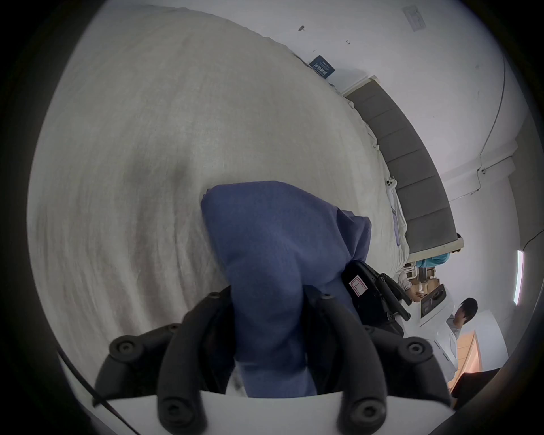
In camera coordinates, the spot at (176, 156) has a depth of 10 centimeters.
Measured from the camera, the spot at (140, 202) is 8 centimeters away.
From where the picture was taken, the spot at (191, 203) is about 10 centimeters away.
